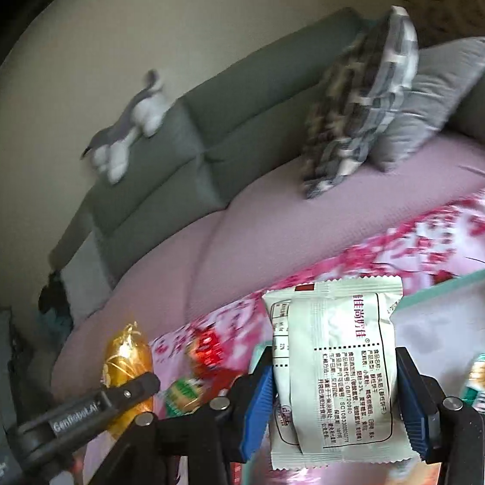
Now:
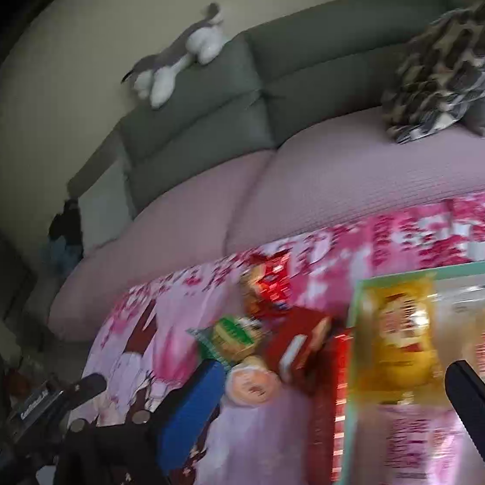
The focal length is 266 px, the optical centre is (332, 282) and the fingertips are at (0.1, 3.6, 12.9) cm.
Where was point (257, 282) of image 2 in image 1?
[194, 351]
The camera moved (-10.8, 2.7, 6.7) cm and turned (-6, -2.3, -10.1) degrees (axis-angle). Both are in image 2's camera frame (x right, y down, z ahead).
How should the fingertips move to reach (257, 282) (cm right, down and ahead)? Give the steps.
In image 1: (194, 351)
Lens distortion: too large to triangulate
Depth by eye: about 26.4 cm
Right of the camera: about -7.7 cm
Down from the camera: about -0.1 cm
From the fingertips = (right, down, depth) - fingertips = (-7.7, -0.1, 26.4) - (0.1, 3.6, 12.9) = (-7.8, -3.7, 13.5) cm
Would closing now pinch that exact spot? no
